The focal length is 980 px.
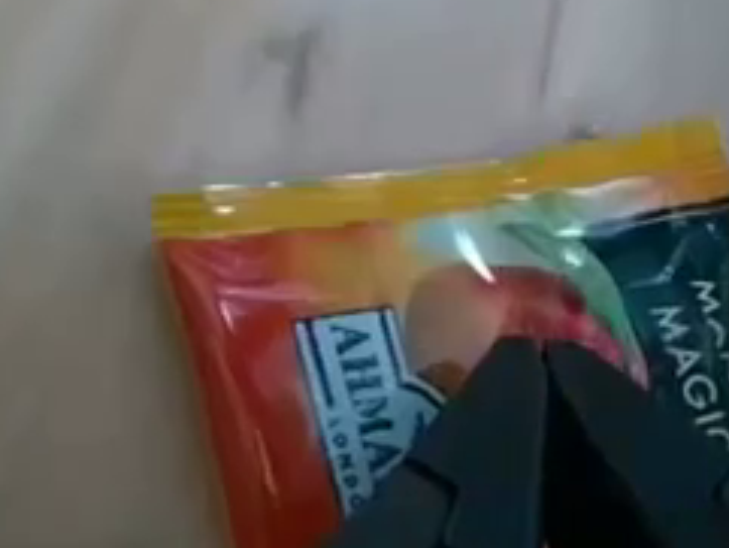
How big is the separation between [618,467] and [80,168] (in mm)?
57

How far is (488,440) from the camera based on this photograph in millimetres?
80

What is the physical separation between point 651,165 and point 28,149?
0.07 metres

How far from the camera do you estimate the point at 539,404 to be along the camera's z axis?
0.09 meters

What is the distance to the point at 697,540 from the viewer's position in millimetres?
63

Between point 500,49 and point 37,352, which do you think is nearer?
point 37,352

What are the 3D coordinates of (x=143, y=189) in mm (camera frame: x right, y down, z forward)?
(-21, -8, 97)

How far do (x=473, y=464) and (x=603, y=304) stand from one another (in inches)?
1.57

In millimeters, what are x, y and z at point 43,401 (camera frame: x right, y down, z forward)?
(-27, 11, 89)

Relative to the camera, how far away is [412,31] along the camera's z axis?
0.11m

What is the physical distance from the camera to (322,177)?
10.4 centimetres

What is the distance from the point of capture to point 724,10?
0.429ft

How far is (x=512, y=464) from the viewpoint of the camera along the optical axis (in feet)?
0.25

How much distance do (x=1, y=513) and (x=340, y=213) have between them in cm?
4.1

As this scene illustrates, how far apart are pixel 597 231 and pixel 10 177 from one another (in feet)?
0.20

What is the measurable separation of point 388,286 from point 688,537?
0.05 metres

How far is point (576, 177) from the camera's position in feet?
0.37

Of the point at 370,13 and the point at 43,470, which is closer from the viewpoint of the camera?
the point at 43,470

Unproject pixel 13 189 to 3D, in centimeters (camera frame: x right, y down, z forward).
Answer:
(-3.2, -0.8, 9.4)

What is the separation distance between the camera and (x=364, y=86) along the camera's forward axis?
0.356 feet
